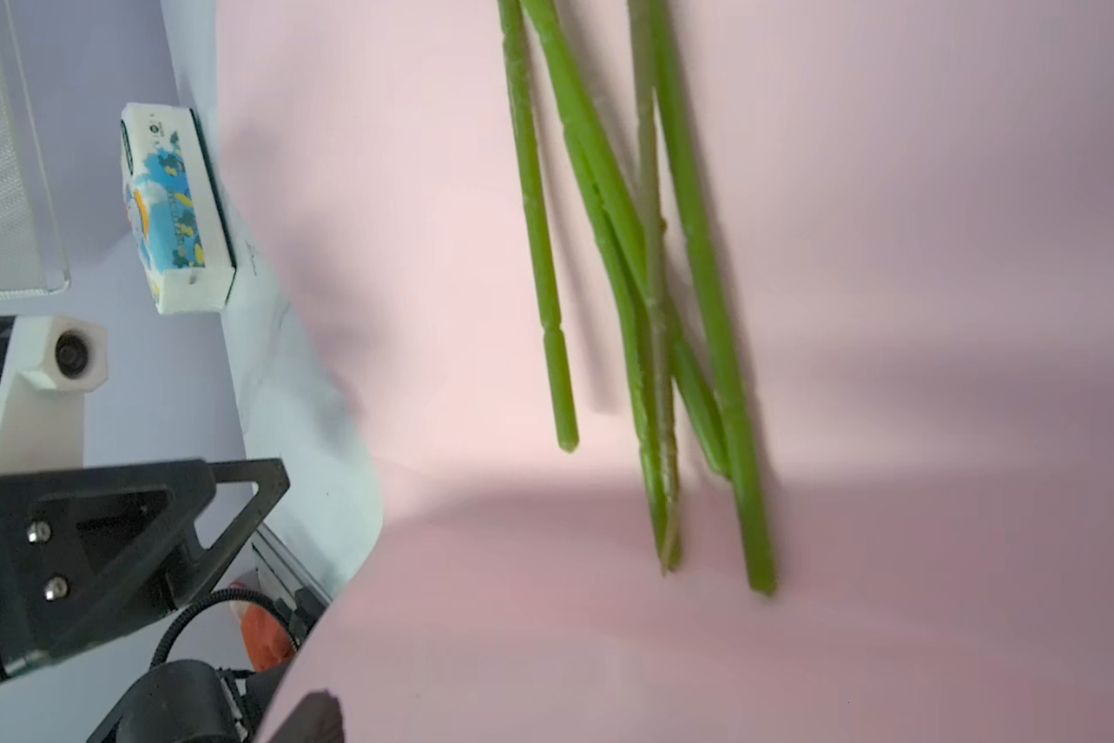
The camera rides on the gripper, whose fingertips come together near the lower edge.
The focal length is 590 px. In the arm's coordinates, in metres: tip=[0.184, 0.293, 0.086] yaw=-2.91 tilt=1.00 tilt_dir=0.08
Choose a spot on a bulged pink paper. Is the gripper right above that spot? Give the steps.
Bulged pink paper: at (1018, 82)
Spot straight below the gripper: (740, 571)
Error right in the image ≈ 0.027 m
Error up in the image ≈ 0.088 m
Image right, in the arm's axes = (cos(yaw), sin(yaw)) = (cos(-2.91), sin(-2.91)) = (-0.973, -0.230)
Image up, in the arm's axes = (-sin(yaw), cos(yaw)) = (0.230, -0.973)
Move = error right × image right + error up × image up = 0.027 × (-0.973, -0.230) + 0.088 × (0.230, -0.973) = (-0.006, -0.092) m
Target = tip + move = (0.184, 0.293) + (-0.006, -0.092) = (0.178, 0.201) m
Length of the move = √((-0.006)² + (-0.092)²) = 0.092 m
Lined up (within 0.02 m)? 0.092 ≥ 0.02, so no
